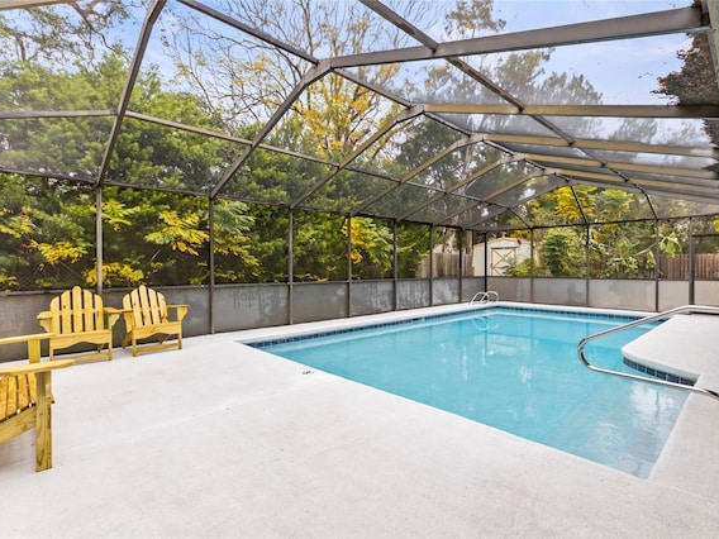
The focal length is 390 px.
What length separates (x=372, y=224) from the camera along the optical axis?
983 cm

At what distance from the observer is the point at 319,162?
622 cm

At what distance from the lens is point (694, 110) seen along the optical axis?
3.21 meters

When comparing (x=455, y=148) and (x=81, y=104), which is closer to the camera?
(x=81, y=104)

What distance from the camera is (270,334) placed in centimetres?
658

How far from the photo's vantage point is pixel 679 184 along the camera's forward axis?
20.6 feet

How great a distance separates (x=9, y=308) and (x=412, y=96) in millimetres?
5779

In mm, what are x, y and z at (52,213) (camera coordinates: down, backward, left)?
(-868, -6014, 4731)

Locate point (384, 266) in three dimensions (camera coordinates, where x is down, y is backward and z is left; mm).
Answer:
(-79, -9891, -638)

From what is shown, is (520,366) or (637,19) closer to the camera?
(637,19)

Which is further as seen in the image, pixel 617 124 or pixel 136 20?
pixel 617 124

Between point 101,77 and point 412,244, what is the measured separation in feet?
25.7

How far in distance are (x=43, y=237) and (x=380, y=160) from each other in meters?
5.43

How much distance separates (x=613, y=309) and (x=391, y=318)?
6.11 meters

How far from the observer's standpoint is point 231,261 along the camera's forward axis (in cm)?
817

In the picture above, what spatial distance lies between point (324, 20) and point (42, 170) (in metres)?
4.28

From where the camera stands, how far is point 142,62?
3.89 meters

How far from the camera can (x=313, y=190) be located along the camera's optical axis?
6938mm

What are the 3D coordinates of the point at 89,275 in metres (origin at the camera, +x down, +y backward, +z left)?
(0.10, -6.54, 4.54)

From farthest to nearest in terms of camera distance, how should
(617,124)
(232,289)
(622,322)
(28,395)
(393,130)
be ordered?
1. (622,322)
2. (232,289)
3. (393,130)
4. (617,124)
5. (28,395)

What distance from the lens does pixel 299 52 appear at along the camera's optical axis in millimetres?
3882

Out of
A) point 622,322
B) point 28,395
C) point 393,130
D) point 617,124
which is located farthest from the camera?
point 622,322

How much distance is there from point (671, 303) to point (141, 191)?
12033 millimetres
